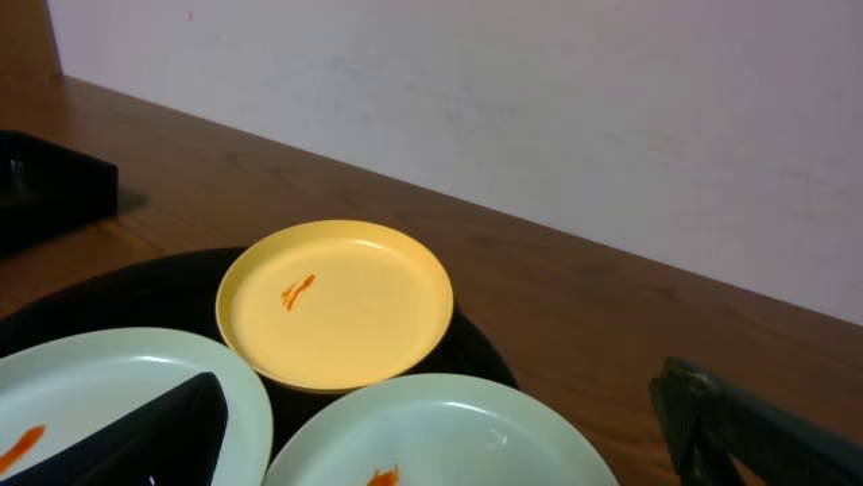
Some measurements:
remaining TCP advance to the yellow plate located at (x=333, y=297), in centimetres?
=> About 23.8 centimetres.
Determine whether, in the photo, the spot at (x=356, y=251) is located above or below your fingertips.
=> Above.
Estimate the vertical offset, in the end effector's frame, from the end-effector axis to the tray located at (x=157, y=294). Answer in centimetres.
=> Down by 11.4 centimetres.
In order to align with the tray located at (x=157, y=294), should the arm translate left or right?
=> Left.
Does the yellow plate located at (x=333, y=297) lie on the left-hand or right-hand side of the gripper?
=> Left.
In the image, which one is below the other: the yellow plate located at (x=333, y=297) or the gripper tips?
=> The gripper tips.
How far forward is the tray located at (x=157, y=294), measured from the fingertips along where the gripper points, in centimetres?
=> About 22.7 centimetres.
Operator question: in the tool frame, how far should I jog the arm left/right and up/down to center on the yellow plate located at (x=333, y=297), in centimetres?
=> Left by 7.9 centimetres, down by 12.2 centimetres.
